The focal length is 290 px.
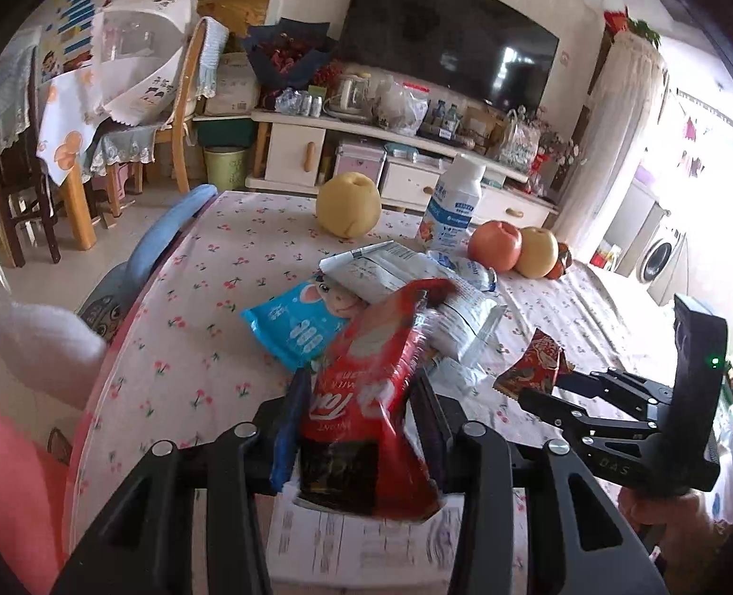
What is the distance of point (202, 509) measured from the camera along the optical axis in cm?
10.8

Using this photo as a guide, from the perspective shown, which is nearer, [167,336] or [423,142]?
[167,336]

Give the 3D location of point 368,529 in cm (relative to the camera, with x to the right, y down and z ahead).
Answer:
(0.2, 13.5, 12.9)

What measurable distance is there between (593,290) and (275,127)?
4.221 ft

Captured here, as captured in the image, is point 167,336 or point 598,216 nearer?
point 167,336

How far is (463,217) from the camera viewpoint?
13.12 inches

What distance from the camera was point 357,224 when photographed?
331mm

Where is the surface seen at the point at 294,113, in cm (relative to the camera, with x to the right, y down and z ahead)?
(-30.6, -79.3, 104.2)

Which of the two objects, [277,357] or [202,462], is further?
[277,357]

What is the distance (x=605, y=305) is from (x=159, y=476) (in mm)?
648

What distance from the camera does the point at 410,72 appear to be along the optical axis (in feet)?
3.831

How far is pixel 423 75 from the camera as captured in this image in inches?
46.63

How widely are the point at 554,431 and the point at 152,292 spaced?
39.3cm

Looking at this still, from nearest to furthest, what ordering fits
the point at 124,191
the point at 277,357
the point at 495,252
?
the point at 277,357 → the point at 495,252 → the point at 124,191

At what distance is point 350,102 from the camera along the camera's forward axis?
43.62 inches

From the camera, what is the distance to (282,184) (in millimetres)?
1262

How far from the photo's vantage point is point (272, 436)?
72 mm

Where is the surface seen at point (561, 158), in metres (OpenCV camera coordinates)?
(1.214, -0.863, 1.349)

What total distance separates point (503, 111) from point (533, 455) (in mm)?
1867

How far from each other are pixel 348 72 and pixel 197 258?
1417 millimetres

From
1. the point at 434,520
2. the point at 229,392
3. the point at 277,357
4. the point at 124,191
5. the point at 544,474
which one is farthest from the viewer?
the point at 124,191

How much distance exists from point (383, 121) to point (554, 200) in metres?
1.286

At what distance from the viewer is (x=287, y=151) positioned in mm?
1158
